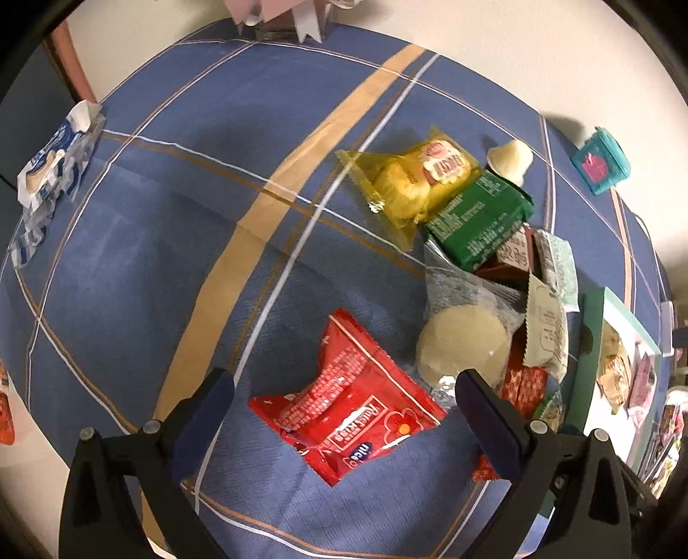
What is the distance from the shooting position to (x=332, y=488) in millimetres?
135

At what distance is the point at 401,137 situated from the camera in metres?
0.201

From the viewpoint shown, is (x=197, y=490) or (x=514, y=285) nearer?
(x=197, y=490)

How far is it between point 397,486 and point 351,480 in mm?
32

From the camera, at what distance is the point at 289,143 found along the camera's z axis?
0.611 ft

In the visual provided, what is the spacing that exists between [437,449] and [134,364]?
215 millimetres

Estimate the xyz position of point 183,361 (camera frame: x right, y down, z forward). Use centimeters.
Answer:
(-10.1, 4.3, 14.3)

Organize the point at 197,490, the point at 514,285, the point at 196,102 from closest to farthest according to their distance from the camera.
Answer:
the point at 197,490
the point at 514,285
the point at 196,102

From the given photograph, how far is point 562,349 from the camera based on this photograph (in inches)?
5.62

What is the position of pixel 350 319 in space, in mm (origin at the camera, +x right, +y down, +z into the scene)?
(4, 11, 122)

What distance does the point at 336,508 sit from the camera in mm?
132

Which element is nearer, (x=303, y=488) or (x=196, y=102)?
(x=303, y=488)

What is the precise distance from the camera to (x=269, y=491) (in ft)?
0.427

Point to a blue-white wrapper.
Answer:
(51, 171)

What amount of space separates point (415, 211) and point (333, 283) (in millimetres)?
68

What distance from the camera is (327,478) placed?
128 mm

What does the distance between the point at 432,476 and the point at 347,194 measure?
20.9 centimetres

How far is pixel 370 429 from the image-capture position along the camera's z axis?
0.104 meters

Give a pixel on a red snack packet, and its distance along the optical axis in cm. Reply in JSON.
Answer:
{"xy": [348, 408], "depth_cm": 10.5}
